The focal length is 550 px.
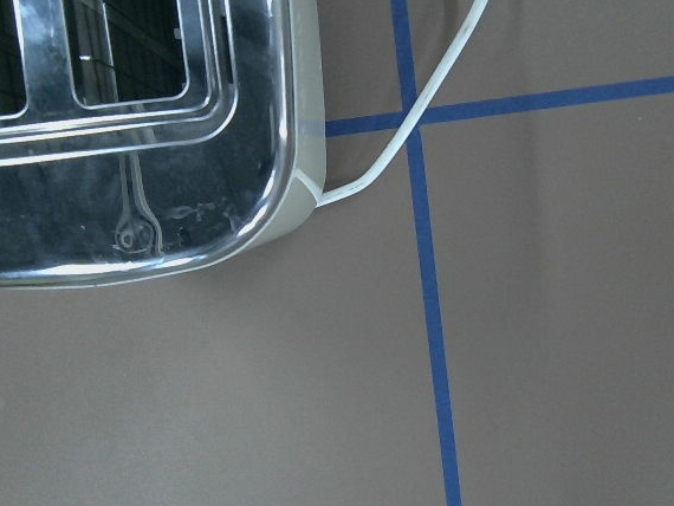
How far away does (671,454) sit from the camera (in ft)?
1.18

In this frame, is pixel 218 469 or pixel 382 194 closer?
pixel 382 194

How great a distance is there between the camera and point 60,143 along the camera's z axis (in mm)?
174

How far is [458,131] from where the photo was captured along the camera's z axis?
1.130 ft

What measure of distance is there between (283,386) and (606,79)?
0.28 meters

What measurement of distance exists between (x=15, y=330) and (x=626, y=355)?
0.41m

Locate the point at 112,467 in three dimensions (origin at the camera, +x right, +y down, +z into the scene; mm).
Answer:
(-155, 148, 379)

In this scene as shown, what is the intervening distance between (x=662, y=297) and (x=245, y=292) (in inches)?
10.59

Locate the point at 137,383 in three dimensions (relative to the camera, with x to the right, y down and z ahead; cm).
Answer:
(-13.5, 8.8, 37.2)

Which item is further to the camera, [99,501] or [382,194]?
[99,501]

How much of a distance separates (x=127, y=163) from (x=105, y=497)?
302 millimetres

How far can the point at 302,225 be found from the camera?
1.164 feet

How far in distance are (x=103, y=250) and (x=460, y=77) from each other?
247 mm

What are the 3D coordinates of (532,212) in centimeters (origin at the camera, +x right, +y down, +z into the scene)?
(12.4, -2.6, 34.7)

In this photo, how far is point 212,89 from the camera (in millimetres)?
171

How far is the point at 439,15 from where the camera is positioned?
33.8cm

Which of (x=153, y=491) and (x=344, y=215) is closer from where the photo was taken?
(x=344, y=215)

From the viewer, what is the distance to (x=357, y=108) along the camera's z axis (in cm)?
34.5

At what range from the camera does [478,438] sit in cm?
36.4

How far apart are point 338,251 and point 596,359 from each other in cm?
18.2

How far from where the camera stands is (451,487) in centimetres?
36.9
